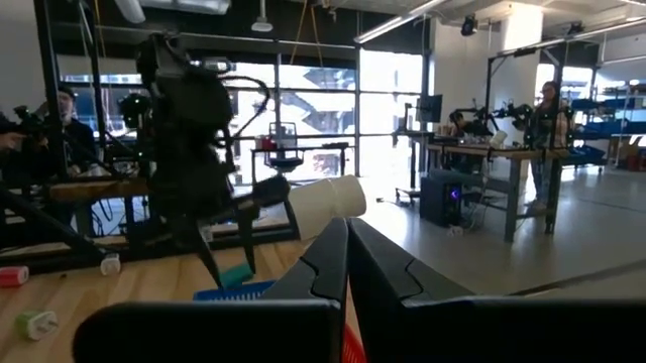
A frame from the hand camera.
the surface at <369, 76> rearward offset from the surface at <111, 183> - 10.8 feet.
the surface at <324, 102> distance from lens - 15.6 feet.
the surface at <462, 278>/the surface at <97, 270> closer to camera - The surface at <97, 270>.
d(the surface at <97, 270>, the surface at <369, 76>) - 15.4 feet.
